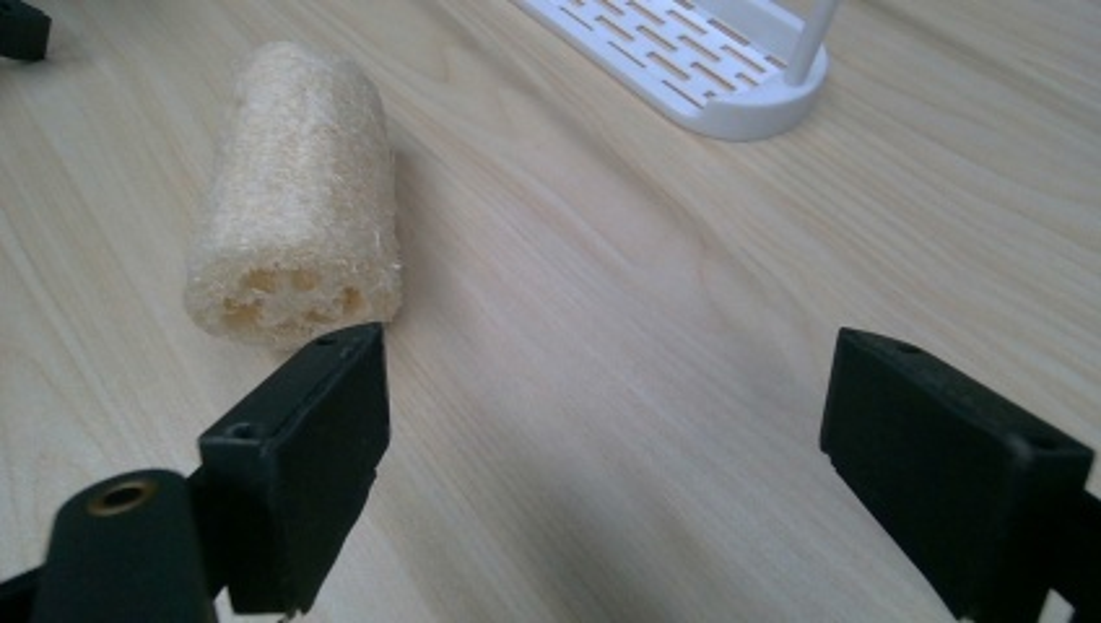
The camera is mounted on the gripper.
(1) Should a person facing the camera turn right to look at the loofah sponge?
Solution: yes
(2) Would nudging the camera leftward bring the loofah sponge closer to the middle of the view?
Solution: yes
